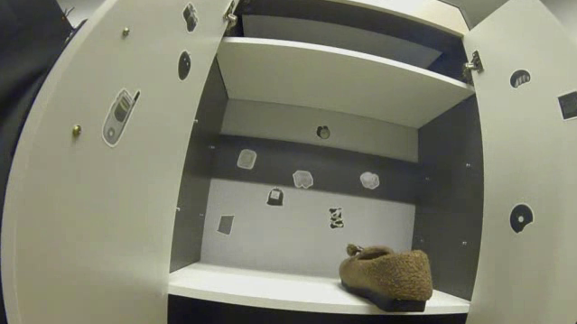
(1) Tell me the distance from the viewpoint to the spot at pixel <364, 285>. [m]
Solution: 0.352 m
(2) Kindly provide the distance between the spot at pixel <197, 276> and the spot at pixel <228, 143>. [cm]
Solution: 34.7 cm
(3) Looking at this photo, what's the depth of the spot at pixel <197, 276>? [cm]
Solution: 41.6 cm
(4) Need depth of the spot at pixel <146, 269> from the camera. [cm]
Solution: 27.3 cm
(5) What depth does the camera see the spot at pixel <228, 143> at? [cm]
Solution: 65.2 cm
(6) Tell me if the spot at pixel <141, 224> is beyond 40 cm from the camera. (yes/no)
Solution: no
